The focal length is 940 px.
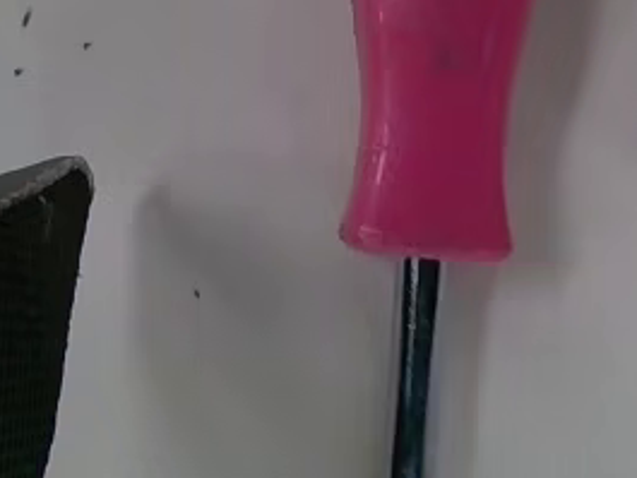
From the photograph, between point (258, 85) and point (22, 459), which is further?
point (258, 85)

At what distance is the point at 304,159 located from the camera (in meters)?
0.113

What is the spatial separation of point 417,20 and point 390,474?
5.2 centimetres

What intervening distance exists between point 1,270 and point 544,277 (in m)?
0.062

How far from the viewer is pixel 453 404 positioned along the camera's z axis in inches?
4.41

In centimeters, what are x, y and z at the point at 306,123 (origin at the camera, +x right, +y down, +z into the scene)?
(-0.2, -1.4, 11.2)

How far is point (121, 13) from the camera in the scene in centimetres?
11.3

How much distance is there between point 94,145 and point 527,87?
0.053m

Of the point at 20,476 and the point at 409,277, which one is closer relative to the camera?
the point at 20,476

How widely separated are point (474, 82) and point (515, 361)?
0.034 metres

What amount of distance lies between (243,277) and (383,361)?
1.9 cm

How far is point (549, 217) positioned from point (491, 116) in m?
0.019

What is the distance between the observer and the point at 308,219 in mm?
113

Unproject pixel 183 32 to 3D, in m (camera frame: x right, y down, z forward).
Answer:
(-0.017, -0.025, 0.112)

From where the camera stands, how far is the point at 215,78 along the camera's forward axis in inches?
4.43

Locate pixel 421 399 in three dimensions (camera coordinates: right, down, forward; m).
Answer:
(0.012, 0.018, 0.112)

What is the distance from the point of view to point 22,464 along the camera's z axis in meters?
0.082

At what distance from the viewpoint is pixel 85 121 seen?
0.113 m

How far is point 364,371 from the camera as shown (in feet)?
0.369

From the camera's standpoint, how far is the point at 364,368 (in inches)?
4.43
